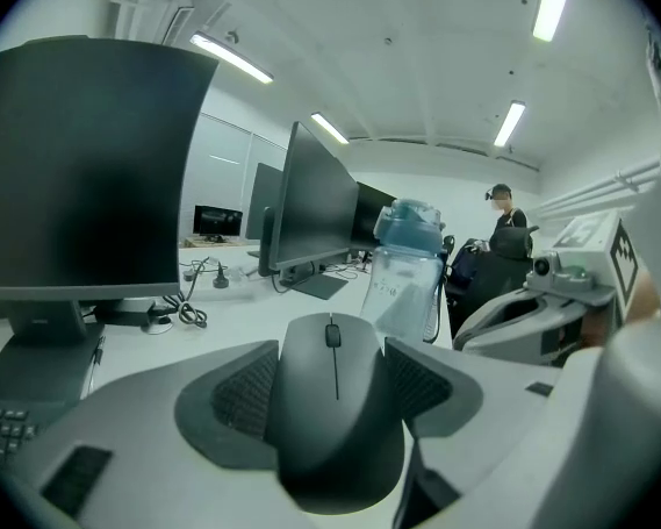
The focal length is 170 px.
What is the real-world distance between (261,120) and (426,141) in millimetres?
3622

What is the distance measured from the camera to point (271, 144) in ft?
8.918

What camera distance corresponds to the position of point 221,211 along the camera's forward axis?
2.065m

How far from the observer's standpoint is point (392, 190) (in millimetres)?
3853

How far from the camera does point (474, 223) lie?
3.057 m

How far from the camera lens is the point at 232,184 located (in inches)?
95.17

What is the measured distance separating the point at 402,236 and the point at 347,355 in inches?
4.91

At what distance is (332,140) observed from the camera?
12.815ft

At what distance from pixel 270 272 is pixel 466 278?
250.4cm

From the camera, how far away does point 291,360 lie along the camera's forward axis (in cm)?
8.4

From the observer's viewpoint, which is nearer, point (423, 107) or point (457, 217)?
point (423, 107)

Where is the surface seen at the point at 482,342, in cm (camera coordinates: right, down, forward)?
(10.5, 5.5, 9.4)

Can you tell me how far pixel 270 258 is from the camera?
1.188 feet

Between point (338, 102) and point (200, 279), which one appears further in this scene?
point (338, 102)

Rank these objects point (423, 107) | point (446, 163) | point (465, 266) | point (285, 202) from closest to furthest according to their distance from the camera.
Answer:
point (285, 202), point (465, 266), point (423, 107), point (446, 163)

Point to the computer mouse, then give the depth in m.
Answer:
(333,392), 0.070 m

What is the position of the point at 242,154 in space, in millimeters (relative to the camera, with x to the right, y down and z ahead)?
(-1441, -1791, 2372)

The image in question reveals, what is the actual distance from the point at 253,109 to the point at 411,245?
354.8cm

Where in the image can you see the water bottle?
(406, 269)
